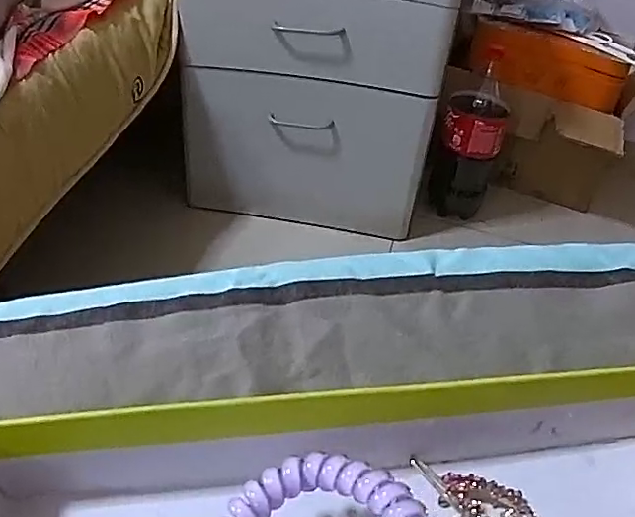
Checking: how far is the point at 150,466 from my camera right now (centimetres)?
About 14.3 cm
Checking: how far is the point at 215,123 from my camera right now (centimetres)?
About 93.2 cm
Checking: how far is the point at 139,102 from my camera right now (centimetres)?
About 81.3 cm
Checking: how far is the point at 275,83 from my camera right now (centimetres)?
About 87.0 cm
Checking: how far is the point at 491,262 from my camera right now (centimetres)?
About 22.6 cm
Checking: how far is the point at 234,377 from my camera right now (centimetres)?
About 17.9 cm
